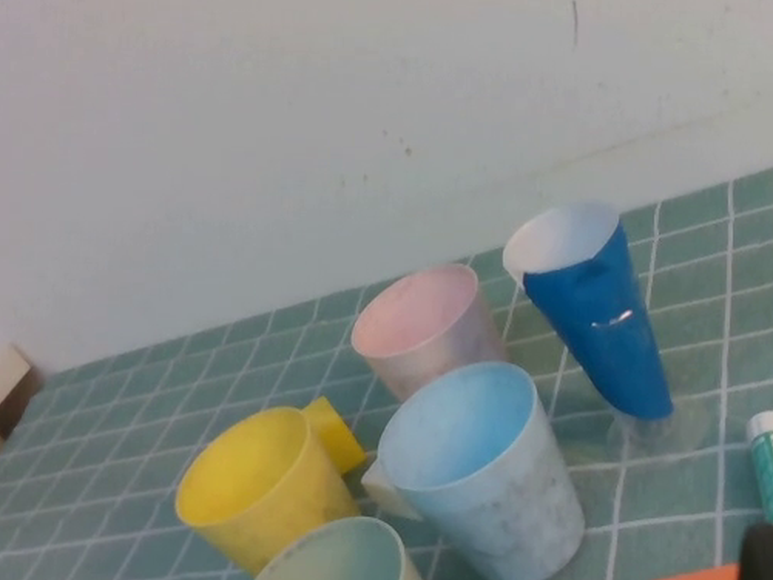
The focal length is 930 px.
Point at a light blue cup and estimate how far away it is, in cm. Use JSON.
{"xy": [469, 454], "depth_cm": 42.5}
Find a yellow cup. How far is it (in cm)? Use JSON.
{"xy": [263, 474], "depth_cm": 47.6}
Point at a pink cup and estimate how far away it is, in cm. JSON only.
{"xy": [442, 307], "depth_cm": 50.4}
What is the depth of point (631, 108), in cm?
56.7
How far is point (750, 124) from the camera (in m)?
0.56
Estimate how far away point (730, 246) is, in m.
0.53
